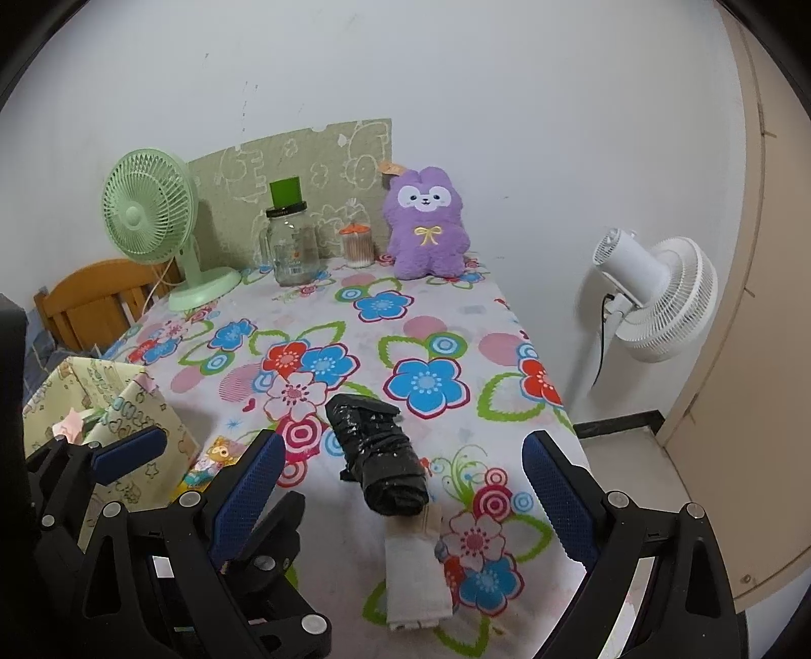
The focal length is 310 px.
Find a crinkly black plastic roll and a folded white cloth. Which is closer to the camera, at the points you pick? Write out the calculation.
Crinkly black plastic roll: at (378, 456), depth: about 19.0 cm
Folded white cloth: at (416, 583), depth: about 13.6 cm
Compare the depths: 13.6 < 19.0
Closer: folded white cloth
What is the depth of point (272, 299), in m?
0.478
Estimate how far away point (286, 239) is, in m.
0.466
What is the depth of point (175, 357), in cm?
35.8
